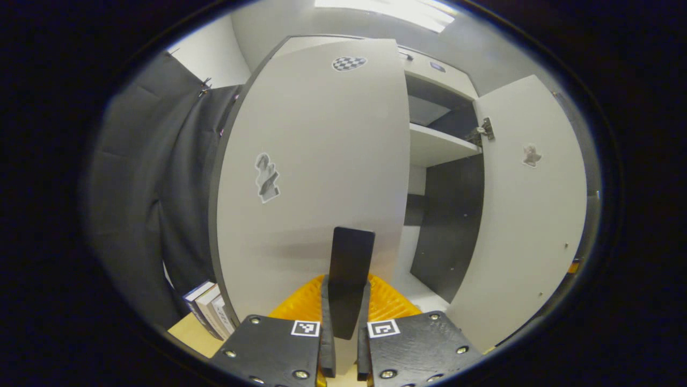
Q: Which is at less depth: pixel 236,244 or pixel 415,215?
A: Pixel 236,244
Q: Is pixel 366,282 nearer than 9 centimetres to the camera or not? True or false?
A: False
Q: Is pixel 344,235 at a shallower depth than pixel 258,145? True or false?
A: True
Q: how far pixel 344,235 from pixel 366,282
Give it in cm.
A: 5.0 centimetres
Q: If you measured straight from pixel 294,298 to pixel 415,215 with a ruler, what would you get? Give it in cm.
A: 52.0 centimetres
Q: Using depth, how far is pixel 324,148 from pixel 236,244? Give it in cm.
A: 20.3 centimetres
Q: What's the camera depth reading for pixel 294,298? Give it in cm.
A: 10.0 centimetres
